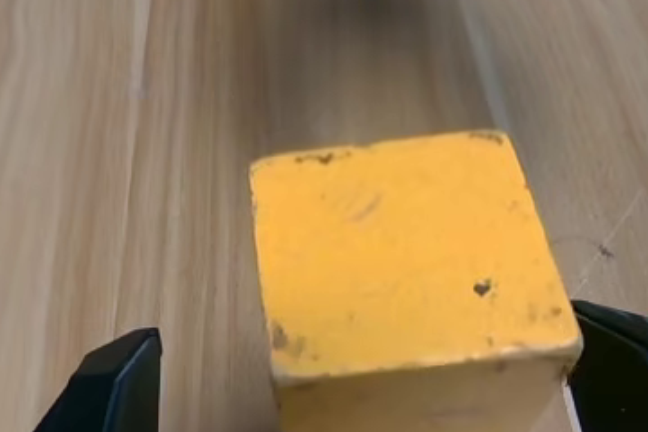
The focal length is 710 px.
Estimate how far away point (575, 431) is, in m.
0.204
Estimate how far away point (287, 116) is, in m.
0.279
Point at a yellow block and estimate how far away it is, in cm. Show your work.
Position in the image: (425, 333)
Edge pixels: (266, 318), (559, 277)
Size in the image = √((559 - 266)² + (318 - 277)²) = 296 px
Real size ≈ 4.0 cm
Depth = focal length · real size / size in the image = 710 · 4.0 / 296 = 9.6 cm
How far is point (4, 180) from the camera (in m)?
0.273
